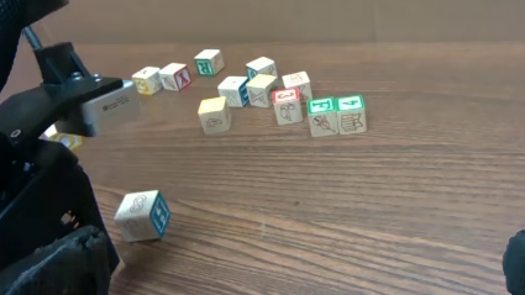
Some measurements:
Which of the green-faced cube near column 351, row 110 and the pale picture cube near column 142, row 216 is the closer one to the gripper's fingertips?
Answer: pale picture cube
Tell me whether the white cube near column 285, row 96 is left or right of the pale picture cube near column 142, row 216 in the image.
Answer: right
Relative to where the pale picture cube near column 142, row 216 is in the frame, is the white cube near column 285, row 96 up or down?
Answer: up
